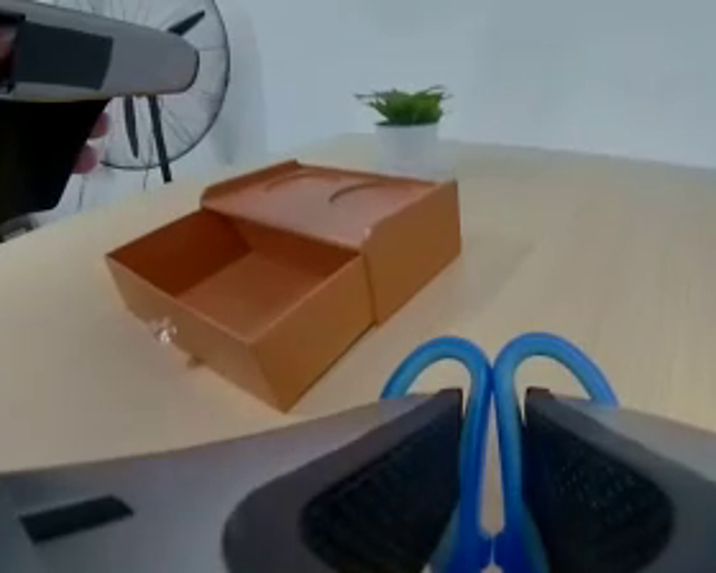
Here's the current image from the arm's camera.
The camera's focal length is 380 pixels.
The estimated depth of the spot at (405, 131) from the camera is 55 cm.
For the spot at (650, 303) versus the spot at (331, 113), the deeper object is the spot at (331, 113).
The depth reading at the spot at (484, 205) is 48 cm.
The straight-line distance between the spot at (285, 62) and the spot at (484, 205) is 99 cm.
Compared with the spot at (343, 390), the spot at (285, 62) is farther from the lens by 90 cm.
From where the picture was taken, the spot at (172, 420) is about 26 cm away.
